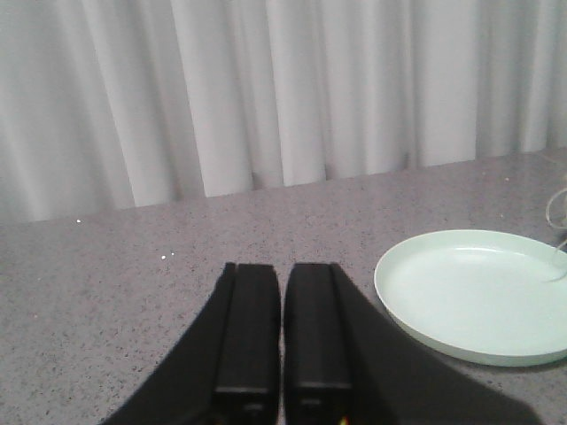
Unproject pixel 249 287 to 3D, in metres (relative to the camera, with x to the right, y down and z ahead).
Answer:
(-0.008, 0.022, 0.102)

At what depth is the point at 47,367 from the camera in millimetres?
380

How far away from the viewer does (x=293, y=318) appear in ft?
0.30

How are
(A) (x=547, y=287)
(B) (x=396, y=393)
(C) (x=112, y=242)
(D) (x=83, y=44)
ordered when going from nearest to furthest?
(B) (x=396, y=393), (A) (x=547, y=287), (C) (x=112, y=242), (D) (x=83, y=44)

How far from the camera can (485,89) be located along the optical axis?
2.314 feet

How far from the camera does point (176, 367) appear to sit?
72mm

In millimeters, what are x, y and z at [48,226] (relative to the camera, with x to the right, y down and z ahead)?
(-368, 52, 683)

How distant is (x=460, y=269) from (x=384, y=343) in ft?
1.28

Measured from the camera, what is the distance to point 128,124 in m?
0.66

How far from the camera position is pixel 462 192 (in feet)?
1.99

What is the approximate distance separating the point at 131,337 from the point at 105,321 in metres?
0.05

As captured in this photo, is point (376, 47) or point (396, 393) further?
point (376, 47)

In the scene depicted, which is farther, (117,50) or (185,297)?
(117,50)

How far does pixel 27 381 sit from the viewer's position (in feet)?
1.20

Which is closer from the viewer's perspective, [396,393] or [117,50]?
[396,393]

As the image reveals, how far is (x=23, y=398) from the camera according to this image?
0.35m

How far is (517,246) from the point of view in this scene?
1.430 feet

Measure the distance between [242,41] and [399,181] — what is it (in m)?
0.32

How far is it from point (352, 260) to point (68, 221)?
1.526 feet

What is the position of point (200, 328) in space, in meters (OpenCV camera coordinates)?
(-0.016, 0.026, 0.084)

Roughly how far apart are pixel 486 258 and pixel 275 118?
0.38 meters

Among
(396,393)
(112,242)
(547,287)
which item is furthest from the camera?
(112,242)

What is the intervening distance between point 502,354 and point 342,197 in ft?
1.18
